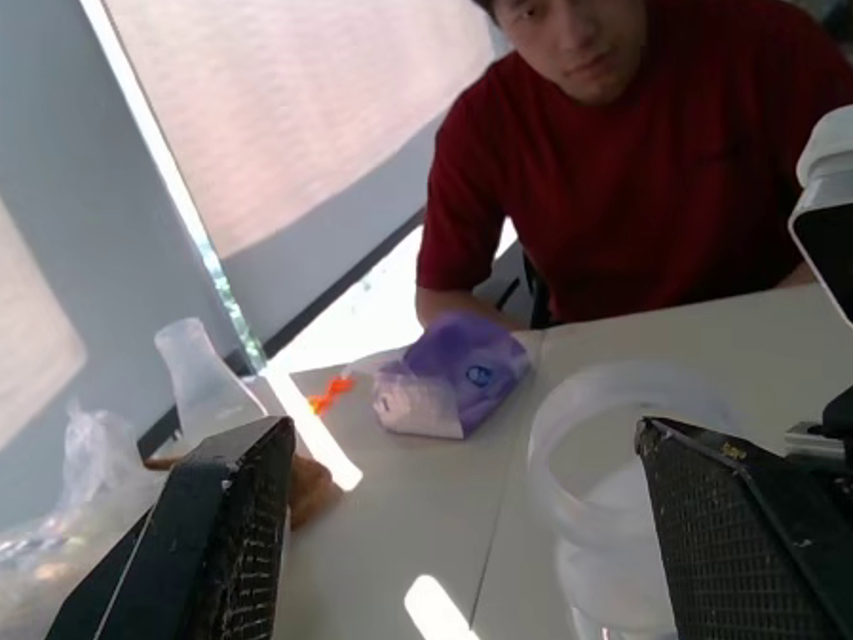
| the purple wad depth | 26.4 inches |
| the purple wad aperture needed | 3.5 inches |
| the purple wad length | 5.4 inches |
